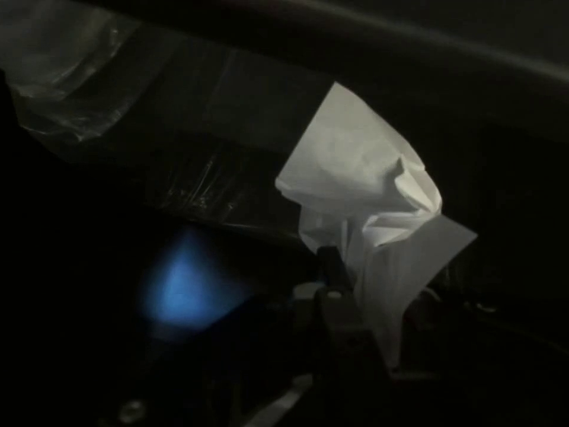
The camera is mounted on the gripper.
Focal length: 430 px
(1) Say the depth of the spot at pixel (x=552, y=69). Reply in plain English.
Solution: I'd say 75 mm.
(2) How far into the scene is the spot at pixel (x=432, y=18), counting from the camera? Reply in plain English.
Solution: About 74 mm.
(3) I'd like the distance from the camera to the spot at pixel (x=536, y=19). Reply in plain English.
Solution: 75 mm from the camera.
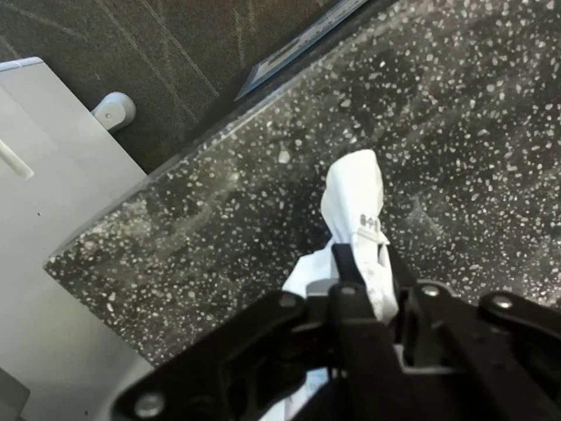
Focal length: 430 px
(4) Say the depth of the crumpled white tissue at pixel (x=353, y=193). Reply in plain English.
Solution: I'd say 165 mm.
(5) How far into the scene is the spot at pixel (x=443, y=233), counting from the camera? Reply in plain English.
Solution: About 197 mm.
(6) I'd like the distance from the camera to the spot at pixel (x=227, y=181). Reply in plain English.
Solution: 188 mm from the camera.
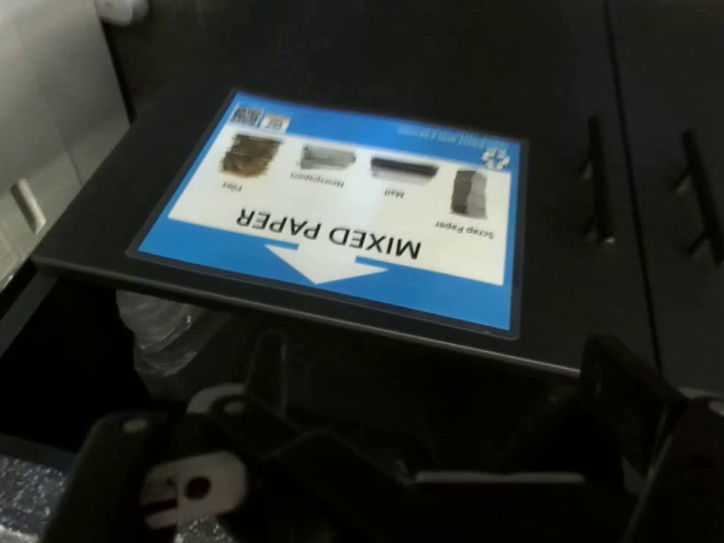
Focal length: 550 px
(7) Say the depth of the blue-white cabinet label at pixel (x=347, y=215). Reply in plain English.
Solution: I'd say 449 mm.
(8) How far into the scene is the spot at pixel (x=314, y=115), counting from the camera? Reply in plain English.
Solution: About 533 mm.
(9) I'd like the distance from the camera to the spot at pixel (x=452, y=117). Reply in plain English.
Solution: 545 mm from the camera.
